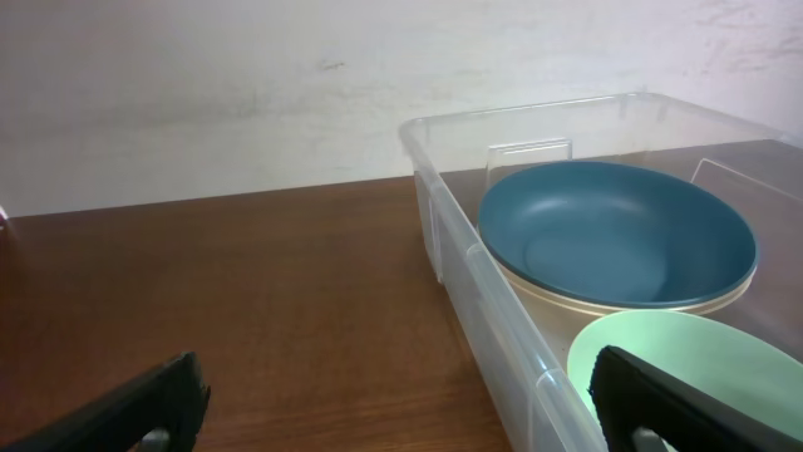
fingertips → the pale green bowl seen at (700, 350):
232 millimetres
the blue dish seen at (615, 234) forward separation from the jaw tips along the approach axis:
274 millimetres
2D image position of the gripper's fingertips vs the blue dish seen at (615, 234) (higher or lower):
lower
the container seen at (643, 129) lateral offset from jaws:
right 256 millimetres
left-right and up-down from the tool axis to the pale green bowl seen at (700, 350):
right 177 millimetres, down 99 millimetres
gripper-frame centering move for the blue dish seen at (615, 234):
right 202 millimetres, down 104 millimetres
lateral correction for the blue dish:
right 202 millimetres
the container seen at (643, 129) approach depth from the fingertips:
363 millimetres
